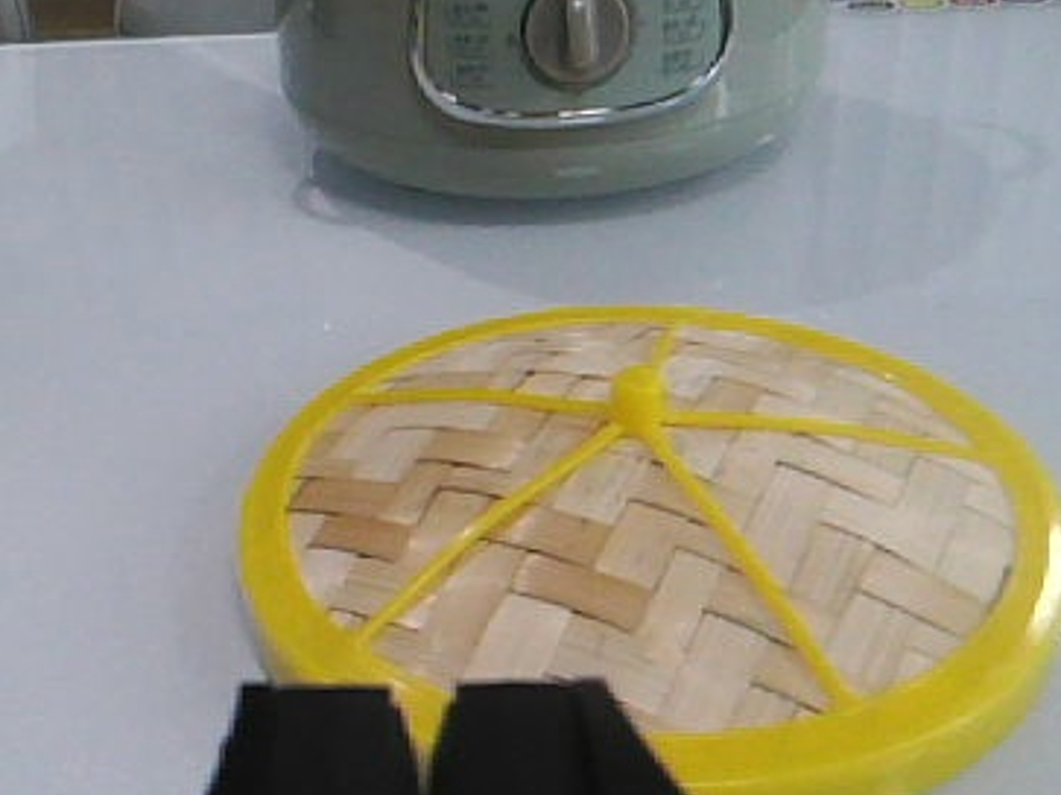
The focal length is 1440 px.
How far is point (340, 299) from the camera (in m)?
0.548
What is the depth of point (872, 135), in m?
0.655
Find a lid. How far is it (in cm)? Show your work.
Position in the image: (746, 521)
Endpoints: (280, 441), (1047, 661)
Span in the image = sqrt((1047 - 280)^2 + (661 - 441)^2) = 798 px
Real span: about 21.1 cm
Distance = focal length * real span / span in the image = 1440 * 21.1 / 798 = 38.1 cm
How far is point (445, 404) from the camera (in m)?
0.412
